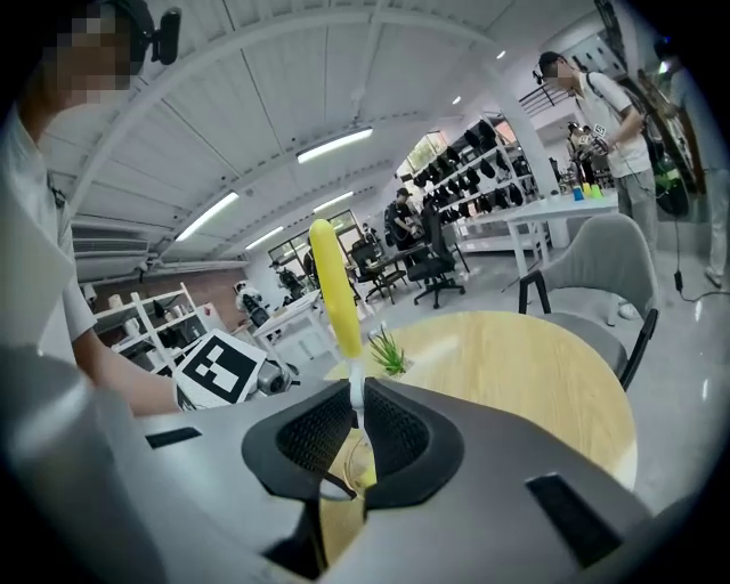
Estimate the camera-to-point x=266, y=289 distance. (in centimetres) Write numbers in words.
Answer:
Four hundred eighty centimetres.
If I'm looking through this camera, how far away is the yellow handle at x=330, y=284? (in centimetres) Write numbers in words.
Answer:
Ten centimetres.
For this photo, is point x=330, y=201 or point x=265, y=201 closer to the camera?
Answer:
Point x=265, y=201.
